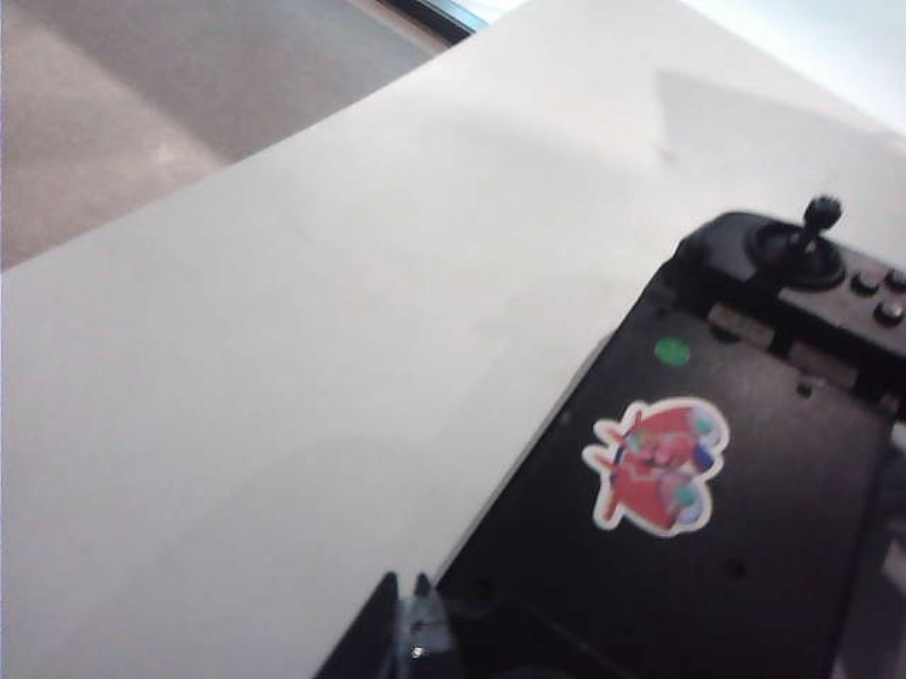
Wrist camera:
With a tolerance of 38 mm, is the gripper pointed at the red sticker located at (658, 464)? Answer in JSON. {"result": false}
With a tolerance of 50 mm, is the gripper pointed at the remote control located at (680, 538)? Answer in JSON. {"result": false}
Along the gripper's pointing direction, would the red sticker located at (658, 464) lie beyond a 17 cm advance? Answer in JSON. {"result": false}
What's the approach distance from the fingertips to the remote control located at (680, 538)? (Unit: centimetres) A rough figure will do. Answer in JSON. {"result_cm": 5}
